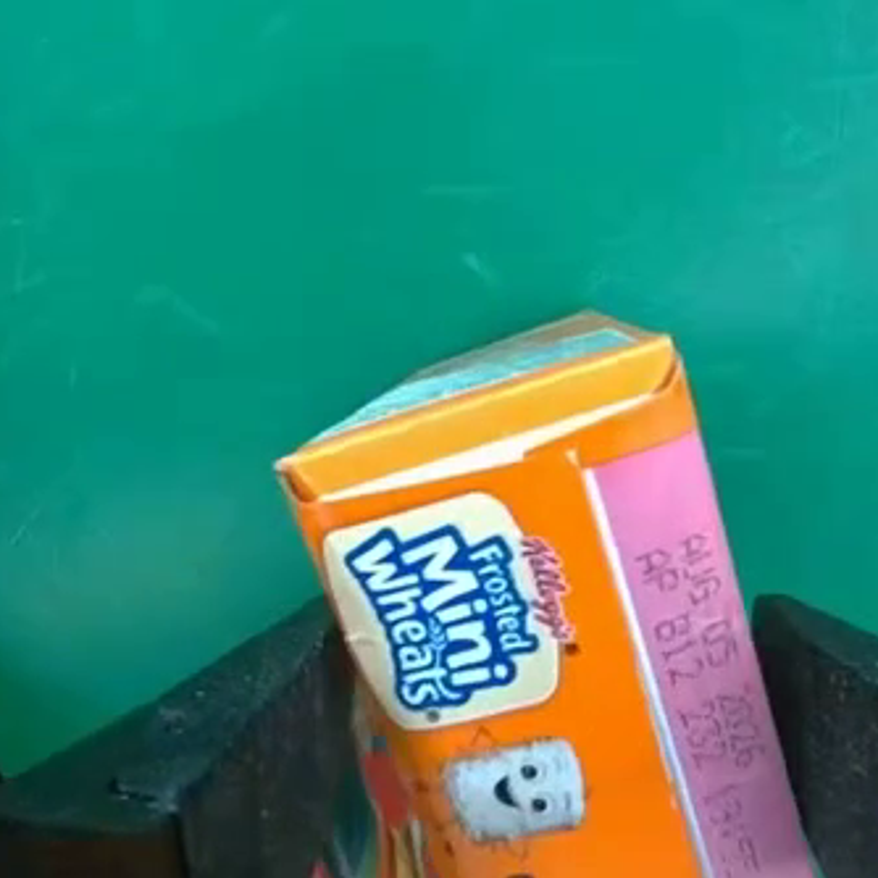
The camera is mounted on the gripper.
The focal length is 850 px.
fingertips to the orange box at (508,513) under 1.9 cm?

no

